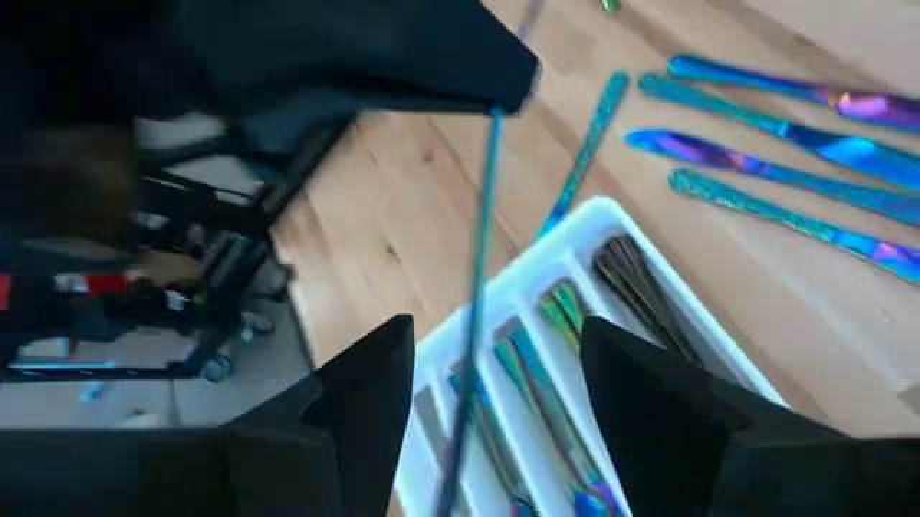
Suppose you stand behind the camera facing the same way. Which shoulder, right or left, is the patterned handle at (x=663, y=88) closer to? right
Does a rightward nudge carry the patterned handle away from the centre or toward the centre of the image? away from the centre
